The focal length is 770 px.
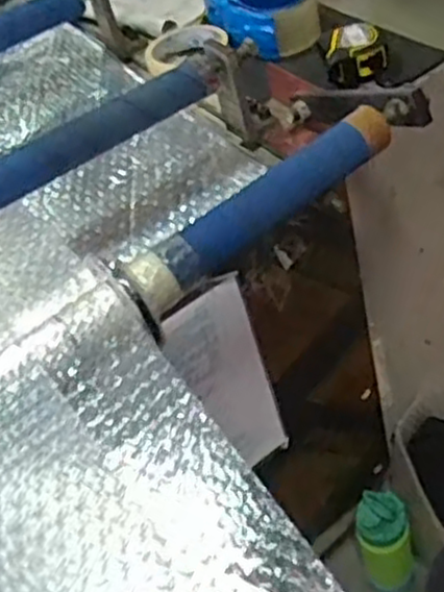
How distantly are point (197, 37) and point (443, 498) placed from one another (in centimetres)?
69.1

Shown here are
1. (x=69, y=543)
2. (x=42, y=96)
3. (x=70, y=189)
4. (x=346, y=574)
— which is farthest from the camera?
(x=346, y=574)

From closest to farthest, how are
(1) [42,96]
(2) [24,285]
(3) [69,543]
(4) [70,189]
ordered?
1. (3) [69,543]
2. (2) [24,285]
3. (4) [70,189]
4. (1) [42,96]

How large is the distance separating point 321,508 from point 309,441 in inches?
8.18

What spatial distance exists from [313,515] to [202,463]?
0.700 m

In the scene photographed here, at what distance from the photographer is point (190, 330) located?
2.338ft

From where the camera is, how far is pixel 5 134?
2.750 ft

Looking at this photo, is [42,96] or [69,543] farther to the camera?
[42,96]

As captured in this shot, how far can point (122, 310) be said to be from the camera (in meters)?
0.486

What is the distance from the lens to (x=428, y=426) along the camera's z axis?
1.077 meters

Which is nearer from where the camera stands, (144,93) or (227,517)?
(227,517)

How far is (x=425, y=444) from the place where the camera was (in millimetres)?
1067

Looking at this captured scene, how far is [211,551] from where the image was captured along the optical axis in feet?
1.426

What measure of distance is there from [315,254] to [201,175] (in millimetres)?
141

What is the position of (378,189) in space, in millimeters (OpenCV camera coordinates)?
(169, -115, 804)

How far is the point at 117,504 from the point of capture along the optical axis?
0.445 meters

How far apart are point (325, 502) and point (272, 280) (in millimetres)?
469

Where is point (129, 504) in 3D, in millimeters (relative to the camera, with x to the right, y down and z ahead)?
(-49, 114, 445)

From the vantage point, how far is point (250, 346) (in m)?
0.772

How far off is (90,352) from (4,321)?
0.174 metres

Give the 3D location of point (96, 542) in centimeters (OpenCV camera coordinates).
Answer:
(-6.5, 13.1, 43.9)

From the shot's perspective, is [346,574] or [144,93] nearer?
[144,93]

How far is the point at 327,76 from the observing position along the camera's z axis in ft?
2.519
